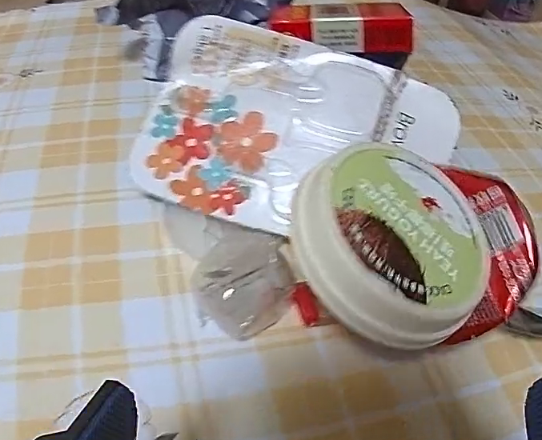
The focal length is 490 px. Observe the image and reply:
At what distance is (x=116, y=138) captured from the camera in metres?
0.307

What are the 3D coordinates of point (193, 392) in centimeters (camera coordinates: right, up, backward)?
(-3.2, -6.9, -18.9)

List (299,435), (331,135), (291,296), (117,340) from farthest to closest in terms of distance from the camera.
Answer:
1. (331,135)
2. (291,296)
3. (117,340)
4. (299,435)

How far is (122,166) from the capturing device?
0.287 meters

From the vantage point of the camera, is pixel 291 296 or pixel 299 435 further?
pixel 291 296

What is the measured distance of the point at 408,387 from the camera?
0.201 metres

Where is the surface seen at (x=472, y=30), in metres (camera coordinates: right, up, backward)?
(0.260, 0.254, -0.578)

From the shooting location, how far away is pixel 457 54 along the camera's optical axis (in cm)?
50.1

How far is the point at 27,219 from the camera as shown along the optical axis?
246 millimetres

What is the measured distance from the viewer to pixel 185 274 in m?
0.233

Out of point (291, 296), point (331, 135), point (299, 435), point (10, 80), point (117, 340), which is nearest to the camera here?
point (299, 435)

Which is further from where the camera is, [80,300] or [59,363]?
[80,300]

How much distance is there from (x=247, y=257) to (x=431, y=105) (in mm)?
131

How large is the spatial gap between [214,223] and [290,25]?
129mm

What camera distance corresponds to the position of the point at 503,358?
8.49 inches

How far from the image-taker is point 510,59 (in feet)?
1.731

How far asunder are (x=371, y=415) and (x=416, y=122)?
15.7 centimetres

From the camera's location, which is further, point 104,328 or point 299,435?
point 104,328

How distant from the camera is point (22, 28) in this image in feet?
1.408

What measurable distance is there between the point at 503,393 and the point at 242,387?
0.120 m

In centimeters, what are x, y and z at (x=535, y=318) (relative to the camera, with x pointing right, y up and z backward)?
(14.2, -5.3, -23.6)

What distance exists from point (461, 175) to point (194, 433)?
0.550 feet

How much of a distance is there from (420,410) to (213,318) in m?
0.100
